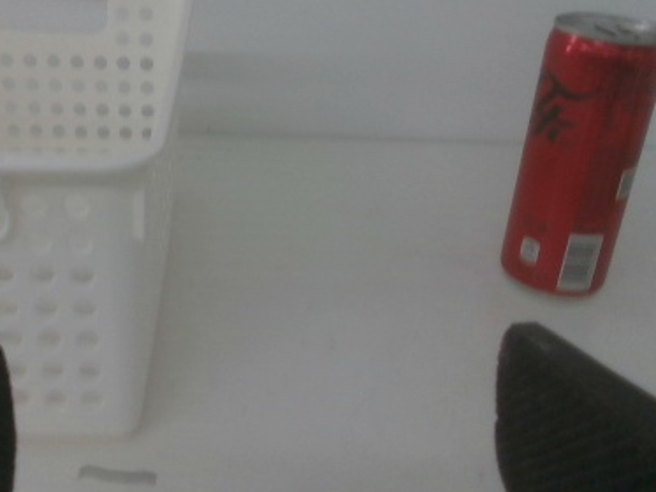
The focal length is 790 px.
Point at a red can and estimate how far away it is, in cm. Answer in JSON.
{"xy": [605, 48], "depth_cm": 36.8}
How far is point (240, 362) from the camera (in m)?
0.393
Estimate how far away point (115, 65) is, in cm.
51.5
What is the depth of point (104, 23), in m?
0.528
